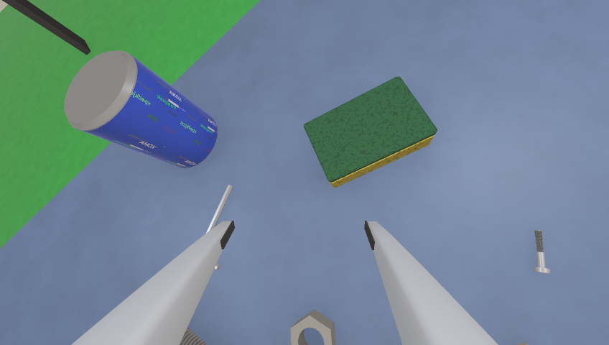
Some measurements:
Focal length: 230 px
### How far is the sponge displaced sideways from the gripper fingers, in millimeters? Number only. Count right as positive.
57

### Could you work out how far sideways the hand must move to line up with the hex key near <218, 213>, in millimeters? Number only. Count right as positive.
-89

### how far forward must the claw go to be level with the hex key near <218, 213>
[millimeters] Number only.
75

